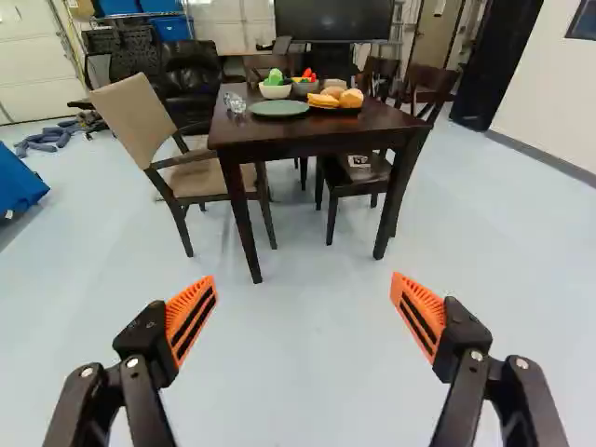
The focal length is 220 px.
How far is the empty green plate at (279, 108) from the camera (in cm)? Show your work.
Real span ≈ 25.4 cm
Edges: (247, 108), (309, 108)
Span in the image = 309 - 247 = 62 px
Depth = focal length * real span / span in the image = 220 * 25.4 / 62 = 90.1 cm
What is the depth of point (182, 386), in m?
0.773
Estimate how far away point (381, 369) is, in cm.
83.1
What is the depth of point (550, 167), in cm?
221.7
